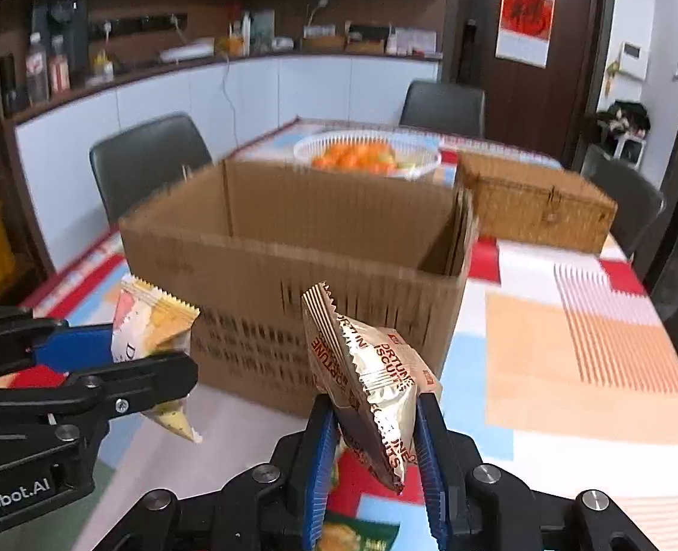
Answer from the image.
* **line length the table at pixel <579, 360> to the gold biscuit packet at pixel <375, 378>:** 33.2 cm.
* **the gold biscuit packet at pixel <375, 378> vs the spot at <168, 179> nearer:** The gold biscuit packet at pixel <375, 378>.
* **nearer to lens (the table at pixel <579, 360> / the spot at <257, 94>):** The table at pixel <579, 360>.
* **sensor-to-spot at <253, 433> distance:** 26.5 cm.
* **measured depth of the spot at <135, 81>:** 98.9 cm.
* **camera depth of the spot at <468, 60>:** 192.8 cm.
* **measured distance the spot at <241, 51> to the spot at <168, 179>:** 109.9 cm.
* **the spot at <241, 51> range from camera:** 157.7 cm.
